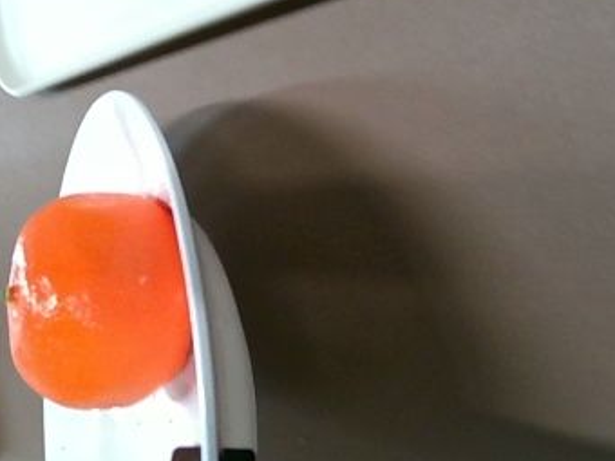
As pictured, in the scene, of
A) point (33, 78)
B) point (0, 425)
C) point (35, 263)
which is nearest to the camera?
point (35, 263)

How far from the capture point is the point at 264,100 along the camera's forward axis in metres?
0.237

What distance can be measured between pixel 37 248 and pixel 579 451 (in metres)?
0.154

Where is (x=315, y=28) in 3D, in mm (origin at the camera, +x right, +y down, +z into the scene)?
(2, -62, 214)

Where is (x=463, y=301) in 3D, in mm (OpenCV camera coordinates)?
(43, 19, 196)

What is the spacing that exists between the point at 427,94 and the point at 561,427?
9.3cm

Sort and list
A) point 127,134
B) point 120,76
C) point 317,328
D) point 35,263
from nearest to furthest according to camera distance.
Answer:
1. point 35,263
2. point 127,134
3. point 317,328
4. point 120,76

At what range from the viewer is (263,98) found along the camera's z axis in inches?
9.33

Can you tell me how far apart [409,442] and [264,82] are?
0.126 m

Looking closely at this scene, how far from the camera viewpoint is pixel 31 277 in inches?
7.56

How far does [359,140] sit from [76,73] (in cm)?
15.4

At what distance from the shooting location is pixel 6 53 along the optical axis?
1.163ft

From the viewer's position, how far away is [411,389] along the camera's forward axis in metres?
0.216

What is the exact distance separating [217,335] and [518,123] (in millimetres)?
89

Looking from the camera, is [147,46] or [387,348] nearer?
[387,348]

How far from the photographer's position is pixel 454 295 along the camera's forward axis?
0.649ft

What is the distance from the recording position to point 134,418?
26.7 cm

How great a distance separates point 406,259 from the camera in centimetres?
20.8

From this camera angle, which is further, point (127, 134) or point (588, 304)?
point (127, 134)

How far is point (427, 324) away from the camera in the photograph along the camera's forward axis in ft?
0.678

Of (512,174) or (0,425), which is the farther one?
(0,425)

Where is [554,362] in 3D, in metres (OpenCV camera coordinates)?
(0.062, 0.033, 0.180)

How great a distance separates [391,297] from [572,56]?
0.087 m
